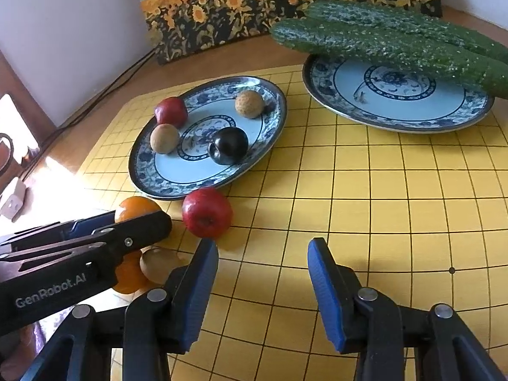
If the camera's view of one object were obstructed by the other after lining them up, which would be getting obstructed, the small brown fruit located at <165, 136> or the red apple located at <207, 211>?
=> the small brown fruit
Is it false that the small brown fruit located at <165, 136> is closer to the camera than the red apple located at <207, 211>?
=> yes
